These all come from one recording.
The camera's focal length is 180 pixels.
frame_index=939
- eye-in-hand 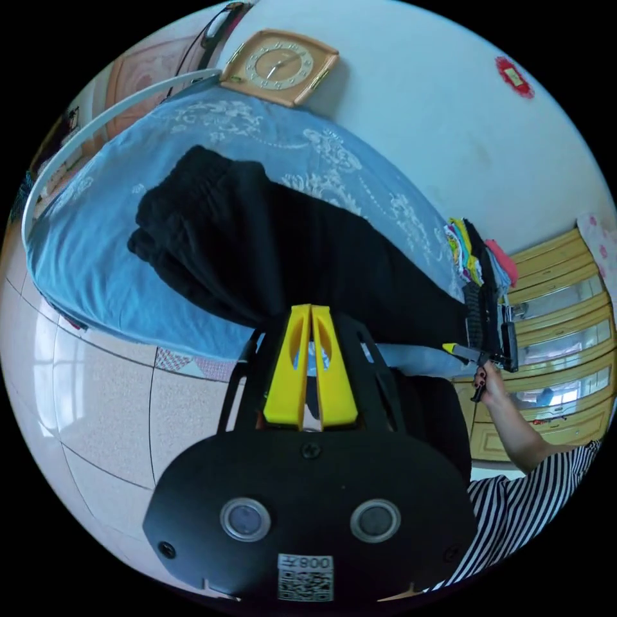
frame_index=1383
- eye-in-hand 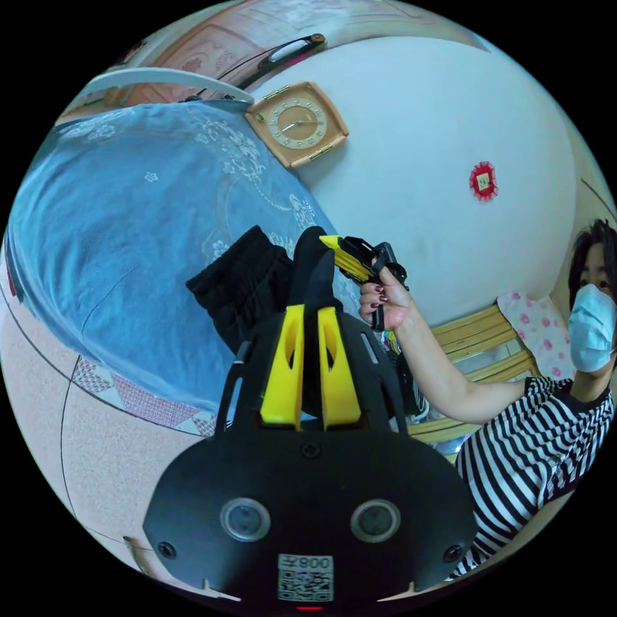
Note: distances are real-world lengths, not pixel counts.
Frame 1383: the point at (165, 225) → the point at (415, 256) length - 167.0 cm
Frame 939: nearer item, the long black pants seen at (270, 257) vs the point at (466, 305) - the long black pants seen at (270, 257)
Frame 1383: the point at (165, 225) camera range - 22.4 cm
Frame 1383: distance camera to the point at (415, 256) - 138.0 cm
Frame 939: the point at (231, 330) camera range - 27.6 cm
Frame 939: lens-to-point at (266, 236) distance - 26.6 cm
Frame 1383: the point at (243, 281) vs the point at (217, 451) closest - the point at (217, 451)
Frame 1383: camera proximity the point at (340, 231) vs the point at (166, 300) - the point at (166, 300)
